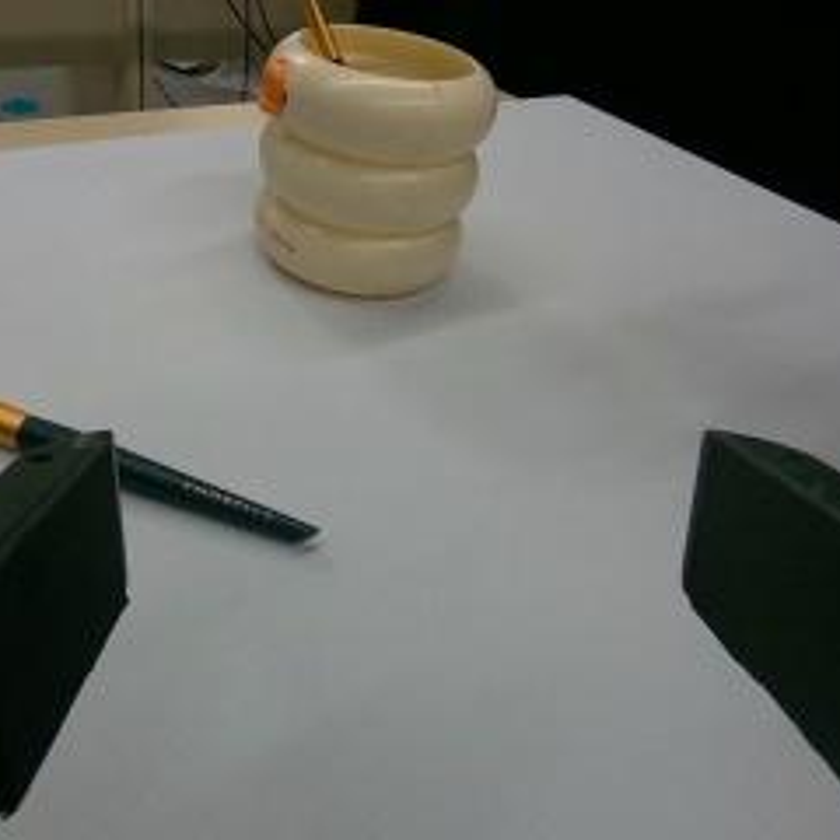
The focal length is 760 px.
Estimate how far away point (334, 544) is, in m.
0.24
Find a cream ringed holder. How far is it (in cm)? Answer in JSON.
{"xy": [365, 155], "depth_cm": 31.3}
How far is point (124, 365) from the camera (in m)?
0.30
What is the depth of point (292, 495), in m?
0.26
